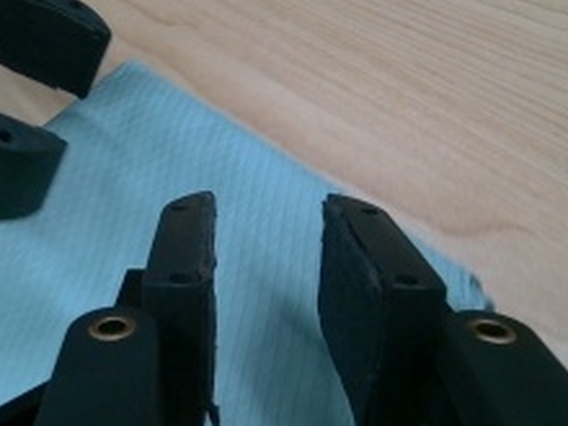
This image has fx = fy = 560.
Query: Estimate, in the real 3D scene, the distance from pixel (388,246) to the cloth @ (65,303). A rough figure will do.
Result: 9 cm
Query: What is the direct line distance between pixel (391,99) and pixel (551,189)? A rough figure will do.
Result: 5 cm
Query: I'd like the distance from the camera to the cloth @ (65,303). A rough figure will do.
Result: 14 cm
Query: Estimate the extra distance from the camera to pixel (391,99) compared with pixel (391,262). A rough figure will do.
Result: 10 cm
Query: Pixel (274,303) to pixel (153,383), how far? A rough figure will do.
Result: 7 cm
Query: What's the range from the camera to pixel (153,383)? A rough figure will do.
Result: 6 cm
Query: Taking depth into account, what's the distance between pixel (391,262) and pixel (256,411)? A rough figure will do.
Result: 6 cm
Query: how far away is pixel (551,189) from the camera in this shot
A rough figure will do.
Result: 15 cm
